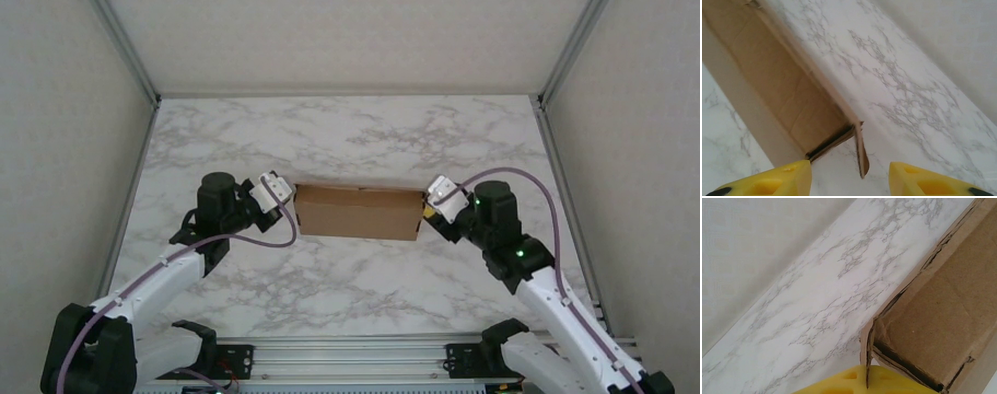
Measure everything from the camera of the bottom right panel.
How far does the paper box at (x=951, y=309) sit from the gripper fingertips? Reply in plain English. Answer: 2.0in away.
